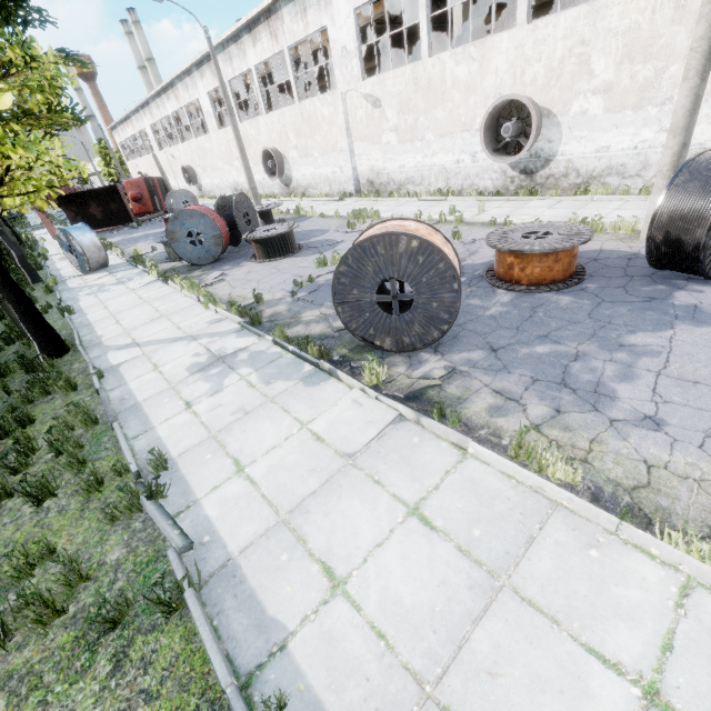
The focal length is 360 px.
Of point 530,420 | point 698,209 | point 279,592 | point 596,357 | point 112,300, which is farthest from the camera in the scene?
point 112,300

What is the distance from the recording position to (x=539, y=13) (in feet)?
83.3

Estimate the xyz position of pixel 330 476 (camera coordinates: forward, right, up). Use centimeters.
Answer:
(425, -30, -144)

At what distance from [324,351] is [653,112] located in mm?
12660

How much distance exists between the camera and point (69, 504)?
458cm

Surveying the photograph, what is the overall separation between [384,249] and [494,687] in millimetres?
4847

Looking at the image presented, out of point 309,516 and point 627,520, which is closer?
point 627,520

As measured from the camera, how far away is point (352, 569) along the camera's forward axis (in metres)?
3.30

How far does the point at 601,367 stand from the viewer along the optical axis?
5051mm

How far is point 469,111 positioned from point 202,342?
14197 millimetres

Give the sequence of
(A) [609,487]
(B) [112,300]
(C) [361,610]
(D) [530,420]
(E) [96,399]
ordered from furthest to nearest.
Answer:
1. (B) [112,300]
2. (E) [96,399]
3. (D) [530,420]
4. (A) [609,487]
5. (C) [361,610]

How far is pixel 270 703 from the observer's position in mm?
2602

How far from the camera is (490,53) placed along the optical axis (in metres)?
13.0

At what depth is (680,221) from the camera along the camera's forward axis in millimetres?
5961

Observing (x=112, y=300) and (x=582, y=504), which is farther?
(x=112, y=300)

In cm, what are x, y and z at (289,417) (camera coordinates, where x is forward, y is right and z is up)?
(530, -99, -92)

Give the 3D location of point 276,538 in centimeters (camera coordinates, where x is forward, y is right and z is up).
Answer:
(370, -83, -190)

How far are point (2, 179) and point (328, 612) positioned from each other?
10.3 m

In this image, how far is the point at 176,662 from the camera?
9.57 feet

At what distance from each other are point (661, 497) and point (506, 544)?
1580 millimetres

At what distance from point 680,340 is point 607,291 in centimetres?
187

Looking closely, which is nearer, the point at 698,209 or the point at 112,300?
the point at 698,209

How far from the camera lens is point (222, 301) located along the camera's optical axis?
10070mm
